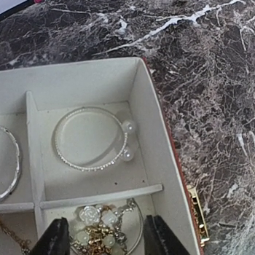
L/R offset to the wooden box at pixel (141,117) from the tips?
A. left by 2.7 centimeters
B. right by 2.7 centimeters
B. right by 2.7 centimeters
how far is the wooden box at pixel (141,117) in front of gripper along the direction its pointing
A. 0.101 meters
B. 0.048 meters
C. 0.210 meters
A. 0.101 meters
